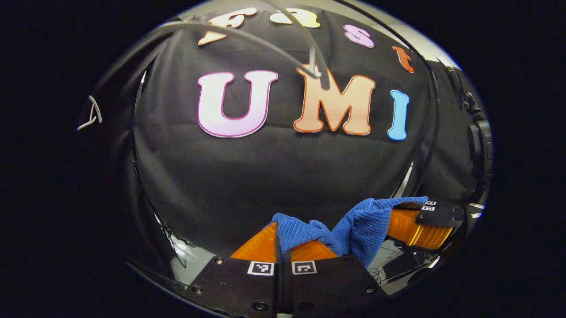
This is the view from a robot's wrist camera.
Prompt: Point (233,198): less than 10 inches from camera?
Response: No.

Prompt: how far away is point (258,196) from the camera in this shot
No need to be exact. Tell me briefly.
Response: Seen from the camera, point (258,196) lies at a depth of 54 centimetres.

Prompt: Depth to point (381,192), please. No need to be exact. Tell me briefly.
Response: Point (381,192) lies at roughly 60 centimetres from the camera.

